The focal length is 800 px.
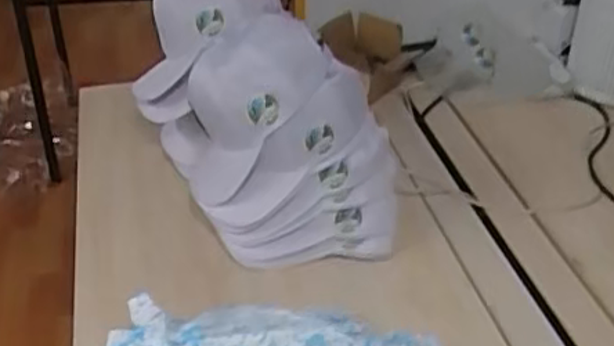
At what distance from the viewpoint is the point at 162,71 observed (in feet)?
3.786

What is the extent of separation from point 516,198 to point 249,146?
45.5 cm

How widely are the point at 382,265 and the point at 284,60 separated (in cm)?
32.3

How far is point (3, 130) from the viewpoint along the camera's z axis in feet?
8.484

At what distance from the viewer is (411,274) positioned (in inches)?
42.12

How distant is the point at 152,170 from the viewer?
3.753 feet

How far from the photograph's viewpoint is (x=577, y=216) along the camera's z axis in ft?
3.814

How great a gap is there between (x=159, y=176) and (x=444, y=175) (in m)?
0.443

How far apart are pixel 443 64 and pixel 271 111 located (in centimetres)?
60.5

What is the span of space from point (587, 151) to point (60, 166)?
1.687m

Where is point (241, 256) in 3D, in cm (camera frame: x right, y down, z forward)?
(-8.8, 11.1, 105.1)

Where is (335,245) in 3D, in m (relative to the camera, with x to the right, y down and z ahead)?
(0.037, 0.097, 1.055)

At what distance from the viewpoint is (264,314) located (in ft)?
2.816

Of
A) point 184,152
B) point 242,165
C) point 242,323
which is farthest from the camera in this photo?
point 184,152

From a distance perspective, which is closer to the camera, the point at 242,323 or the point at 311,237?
the point at 242,323

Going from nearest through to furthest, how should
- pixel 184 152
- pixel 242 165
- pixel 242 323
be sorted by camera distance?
pixel 242 323 → pixel 242 165 → pixel 184 152

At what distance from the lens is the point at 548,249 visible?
3.769 ft

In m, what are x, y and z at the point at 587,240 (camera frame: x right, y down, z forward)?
(0.396, 0.096, 1.148)

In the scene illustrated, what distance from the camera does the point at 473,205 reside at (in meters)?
1.190

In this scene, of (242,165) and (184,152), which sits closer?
(242,165)

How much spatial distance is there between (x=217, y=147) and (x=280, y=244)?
156 millimetres

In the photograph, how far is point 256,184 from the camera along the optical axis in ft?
3.291
